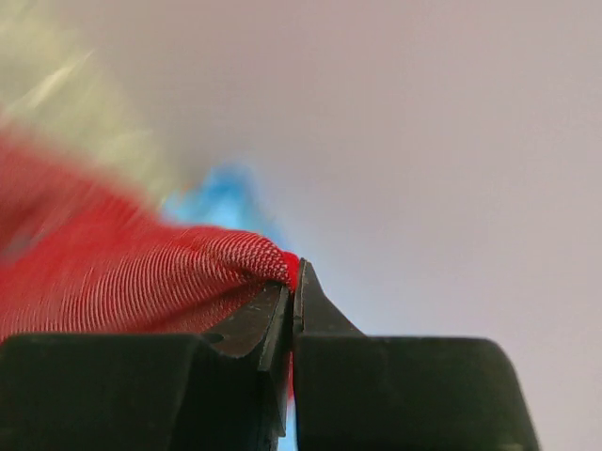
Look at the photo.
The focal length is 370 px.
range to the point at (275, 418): 3 inches.
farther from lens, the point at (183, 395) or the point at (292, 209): The point at (292, 209).
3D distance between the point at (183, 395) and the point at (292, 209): 14 inches.
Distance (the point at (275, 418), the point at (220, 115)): 13 inches.
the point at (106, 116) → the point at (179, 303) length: 12 inches.
